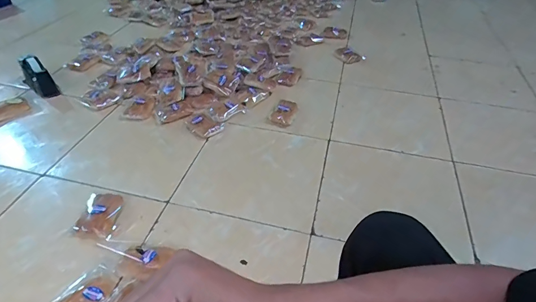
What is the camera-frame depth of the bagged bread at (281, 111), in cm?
127.3
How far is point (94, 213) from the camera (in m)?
0.889
